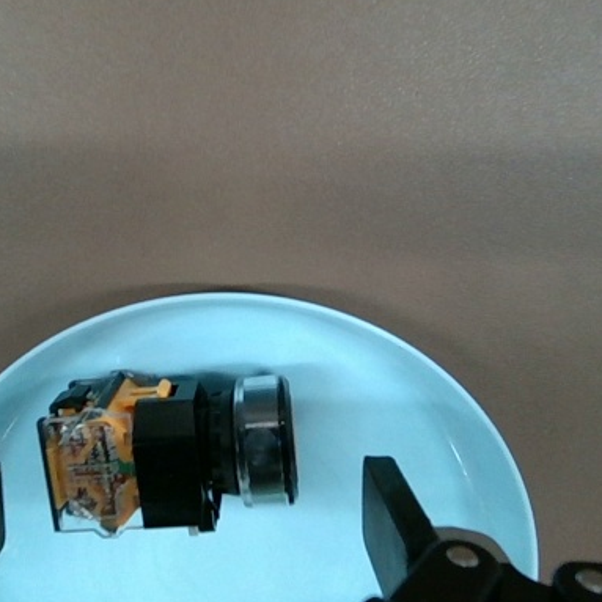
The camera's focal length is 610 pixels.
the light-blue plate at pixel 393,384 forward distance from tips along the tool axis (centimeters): 1.7
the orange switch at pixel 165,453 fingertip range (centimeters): 1.4
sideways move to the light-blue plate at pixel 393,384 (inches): right 2.4
